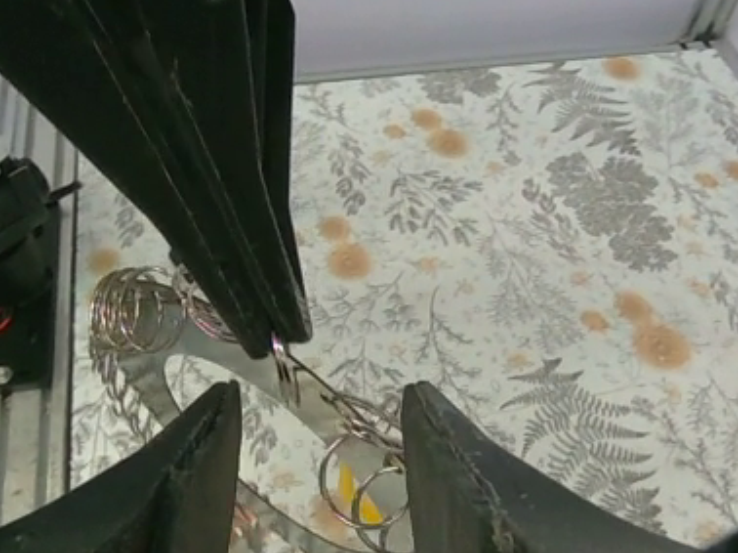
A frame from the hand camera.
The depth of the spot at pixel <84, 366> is 58.3 cm.
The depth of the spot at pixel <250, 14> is 15.1 cm.
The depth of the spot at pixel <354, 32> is 85.7 cm.
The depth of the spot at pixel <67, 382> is 57.3 cm.
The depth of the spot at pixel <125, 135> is 12.5 cm.
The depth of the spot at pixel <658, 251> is 69.4 cm.
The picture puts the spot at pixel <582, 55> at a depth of 88.1 cm.
